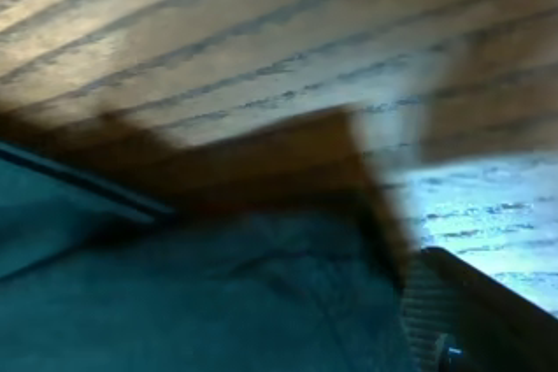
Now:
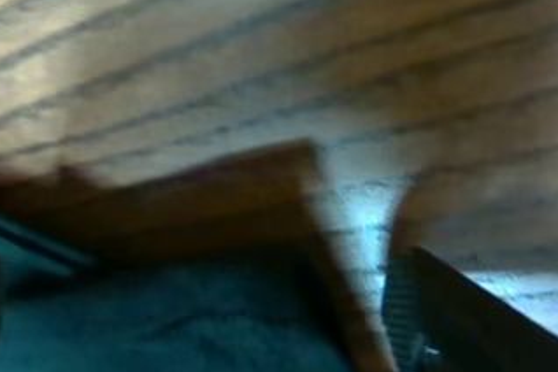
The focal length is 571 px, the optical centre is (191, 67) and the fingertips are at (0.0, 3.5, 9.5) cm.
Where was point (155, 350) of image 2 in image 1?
[229, 287]
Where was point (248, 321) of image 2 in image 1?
[314, 260]
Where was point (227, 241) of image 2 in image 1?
[292, 194]
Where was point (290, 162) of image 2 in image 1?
[349, 122]
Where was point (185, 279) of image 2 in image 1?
[259, 223]
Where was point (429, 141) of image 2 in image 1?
[475, 102]
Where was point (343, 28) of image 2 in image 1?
[399, 3]
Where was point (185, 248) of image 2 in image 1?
[252, 201]
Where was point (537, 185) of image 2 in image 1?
out of view
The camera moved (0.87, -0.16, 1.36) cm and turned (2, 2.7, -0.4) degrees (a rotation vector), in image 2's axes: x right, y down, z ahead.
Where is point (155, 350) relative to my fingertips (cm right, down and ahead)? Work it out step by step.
In image 1: (229, 287)
Lens distortion: small
Without the rotation = (229, 287) rotated by (-2, -2.7, 0.4) degrees = (201, 310)
Shift in x = 201 - 155 = 46 px
Pixels from centre = 201 - 191 = 10 px
Depth = (focal length * move right - pixels from centre * move ahead) / shift = (571 * 0.87 - 10 * 1.36) / 46 = (496.77 - 13.6) / 46 = 483.17 / 46 = 10.5 cm
Right of the camera = (x - centre x) * depth / focal length = (155 - 191) * 10.5 / 571 = -0.7 cm
Down from the camera = (y - centre y) * depth / focal length = (350 - 67) * 10.5 / 571 = 5.2 cm
From the fingertips = (right, down, depth) - fingertips = (-0.7, 5.2, 10.5) - (0.0, 3.5, 9.5) = (-0.7, 1.7, 1.0) cm
Between the fingers? no
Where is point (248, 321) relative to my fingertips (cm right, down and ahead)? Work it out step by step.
In image 1: (314, 260)
Lens distortion: small
Without the rotation = (314, 260) rotated by (-2, -2.7, 0.4) degrees = (286, 281)
Shift in y = 281 - 321 = -40 px
Pixels from centre = 281 - 67 = 214 px
Depth = (focal length * move down - pixels from centre * move ahead) / shift = (571 * (-0.16) - 214 * 1.36) / (-40) = (-91.36 - 291.04) / (-40) = -382.4 / (-40) = 9.6 cm
Right of the camera = (x - centre x) * depth / focal length = (248 - 191) * 9.6 / 571 = 1.0 cm
Down from the camera = (y - centre y) * depth / focal length = (321 - 67) * 9.6 / 571 = 4.3 cm
From the fingertips = (right, down, depth) - fingertips = (1.0, 4.3, 9.6) - (0.0, 3.5, 9.5) = (1.0, 0.8, 0.1) cm
Between the fingers? yes
